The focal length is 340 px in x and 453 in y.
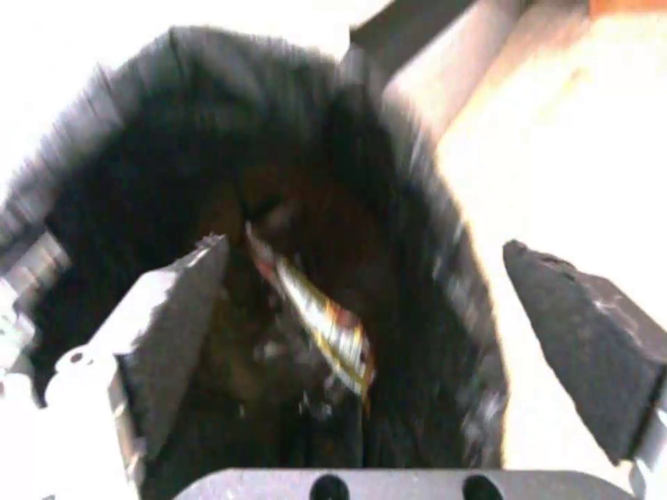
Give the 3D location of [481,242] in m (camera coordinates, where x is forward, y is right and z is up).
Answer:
(0.649, 0.285, 0.014)

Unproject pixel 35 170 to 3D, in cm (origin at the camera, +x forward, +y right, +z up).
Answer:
(17.9, -16.0, 3.3)

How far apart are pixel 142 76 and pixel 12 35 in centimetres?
39.9

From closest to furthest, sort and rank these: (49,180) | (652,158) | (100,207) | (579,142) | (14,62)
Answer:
(49,180), (100,207), (14,62), (652,158), (579,142)

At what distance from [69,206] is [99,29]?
0.360m

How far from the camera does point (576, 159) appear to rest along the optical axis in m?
0.674

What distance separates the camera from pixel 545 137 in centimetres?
74.8

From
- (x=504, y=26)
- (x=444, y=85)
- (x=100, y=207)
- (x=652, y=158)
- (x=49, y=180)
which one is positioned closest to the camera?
(x=49, y=180)

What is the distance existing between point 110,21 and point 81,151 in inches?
14.32

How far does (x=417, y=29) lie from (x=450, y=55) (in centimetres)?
14.6

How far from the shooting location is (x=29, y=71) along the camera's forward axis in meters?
0.424

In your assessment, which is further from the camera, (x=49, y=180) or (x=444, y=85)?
(x=444, y=85)

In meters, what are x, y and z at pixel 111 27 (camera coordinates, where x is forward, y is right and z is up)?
(0.450, -0.300, 0.227)

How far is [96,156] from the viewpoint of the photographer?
0.190 m

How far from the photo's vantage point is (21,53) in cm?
42.1

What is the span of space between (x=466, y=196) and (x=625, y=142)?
297mm

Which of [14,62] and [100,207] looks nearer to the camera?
[100,207]

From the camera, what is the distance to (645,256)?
0.507 meters

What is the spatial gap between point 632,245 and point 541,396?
25.3 cm

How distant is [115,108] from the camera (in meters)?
0.183

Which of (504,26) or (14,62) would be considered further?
(504,26)

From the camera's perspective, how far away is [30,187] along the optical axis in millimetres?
181

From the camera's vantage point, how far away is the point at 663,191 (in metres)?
0.558
